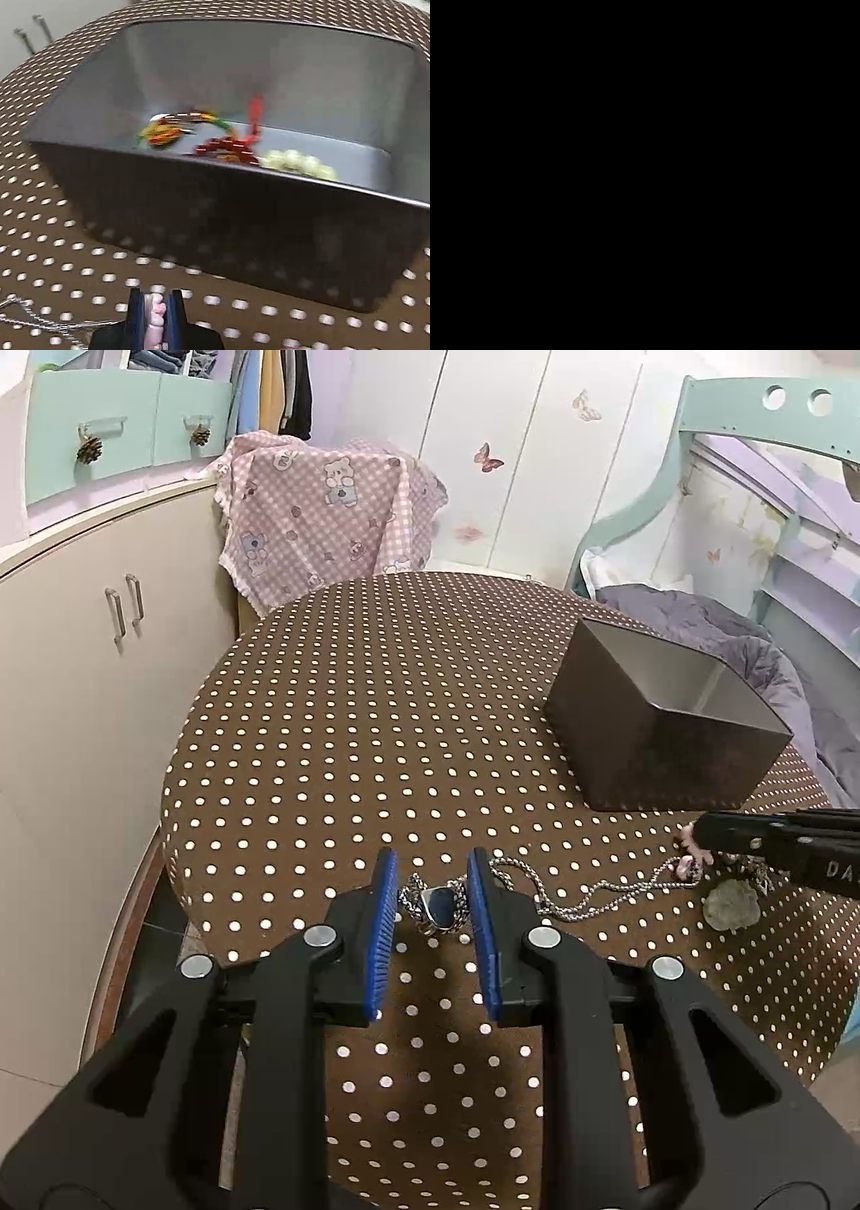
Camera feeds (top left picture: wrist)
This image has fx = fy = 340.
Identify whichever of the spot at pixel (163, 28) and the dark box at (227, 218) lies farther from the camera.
spot at pixel (163, 28)

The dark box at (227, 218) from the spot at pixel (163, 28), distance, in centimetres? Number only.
10.9

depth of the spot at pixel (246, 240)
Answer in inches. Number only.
4.3

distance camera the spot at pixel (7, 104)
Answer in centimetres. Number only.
26.7

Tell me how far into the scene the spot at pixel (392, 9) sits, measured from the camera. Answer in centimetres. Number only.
30.5

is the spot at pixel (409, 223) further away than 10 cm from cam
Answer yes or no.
No.

